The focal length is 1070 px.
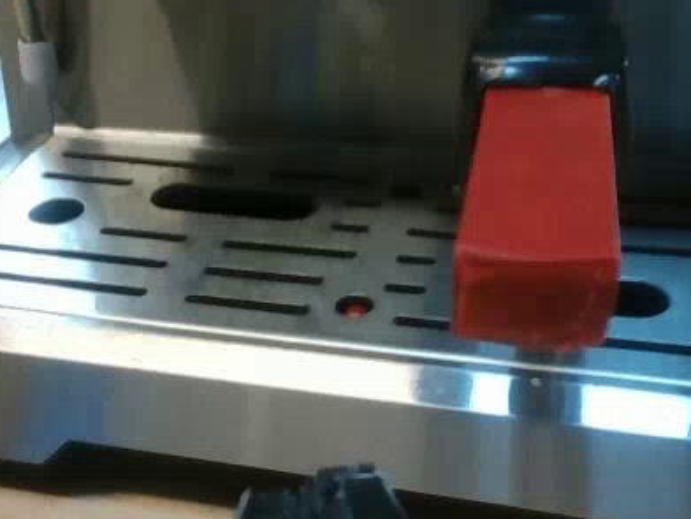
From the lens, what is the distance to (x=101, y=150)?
38.8 cm

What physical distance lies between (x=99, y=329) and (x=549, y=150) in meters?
0.161

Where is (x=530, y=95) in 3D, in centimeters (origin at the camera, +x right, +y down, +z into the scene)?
(3.2, -2.8, 19.1)

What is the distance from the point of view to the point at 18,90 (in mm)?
398

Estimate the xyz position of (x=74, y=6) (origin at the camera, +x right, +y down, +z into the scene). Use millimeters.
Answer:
(-94, -88, 376)

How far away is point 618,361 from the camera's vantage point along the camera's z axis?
0.270 metres

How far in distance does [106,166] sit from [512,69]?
0.215 metres

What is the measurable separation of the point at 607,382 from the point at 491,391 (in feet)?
0.091

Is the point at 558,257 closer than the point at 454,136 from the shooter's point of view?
Yes

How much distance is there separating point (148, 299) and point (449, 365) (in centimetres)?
8.9

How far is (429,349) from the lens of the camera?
10.99 inches

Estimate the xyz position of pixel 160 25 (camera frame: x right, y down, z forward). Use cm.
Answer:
(-6.4, -8.0, 37.3)

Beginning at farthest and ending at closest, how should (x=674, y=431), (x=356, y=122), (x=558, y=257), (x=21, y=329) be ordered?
(x=356, y=122) → (x=21, y=329) → (x=674, y=431) → (x=558, y=257)

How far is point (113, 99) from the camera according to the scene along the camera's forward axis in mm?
392

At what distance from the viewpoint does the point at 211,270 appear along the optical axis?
31.8 cm

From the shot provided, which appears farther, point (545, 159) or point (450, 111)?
point (450, 111)

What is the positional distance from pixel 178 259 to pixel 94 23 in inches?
4.18

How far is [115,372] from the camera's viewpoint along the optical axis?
0.287 meters

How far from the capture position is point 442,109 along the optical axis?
0.364 metres

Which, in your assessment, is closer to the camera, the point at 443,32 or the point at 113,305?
the point at 113,305

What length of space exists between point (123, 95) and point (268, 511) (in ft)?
1.015

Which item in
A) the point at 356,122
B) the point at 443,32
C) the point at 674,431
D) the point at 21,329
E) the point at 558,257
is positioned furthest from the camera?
the point at 356,122

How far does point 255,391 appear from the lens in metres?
0.279
